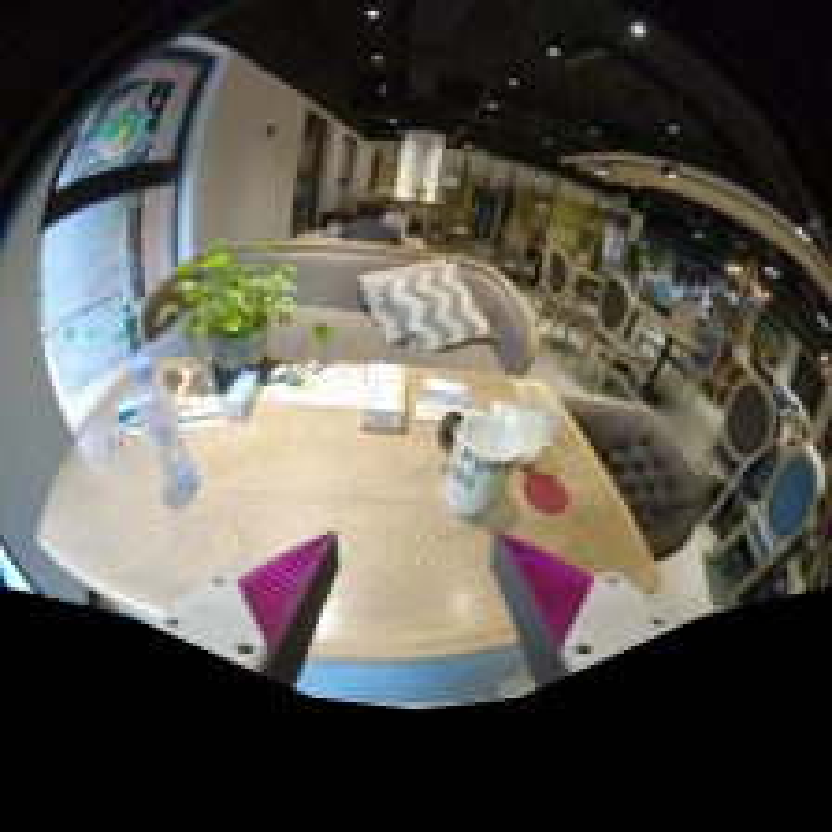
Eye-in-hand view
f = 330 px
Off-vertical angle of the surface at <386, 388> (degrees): 89
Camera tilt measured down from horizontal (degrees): 39
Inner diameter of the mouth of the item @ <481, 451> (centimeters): 8.4
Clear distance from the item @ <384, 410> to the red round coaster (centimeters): 23.1
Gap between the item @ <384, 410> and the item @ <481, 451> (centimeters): 7.8
